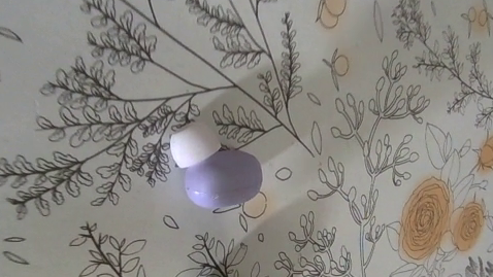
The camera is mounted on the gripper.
**Question:** Quick check: width of the small whitish knob in inches?
**Answer:** 0.5 in

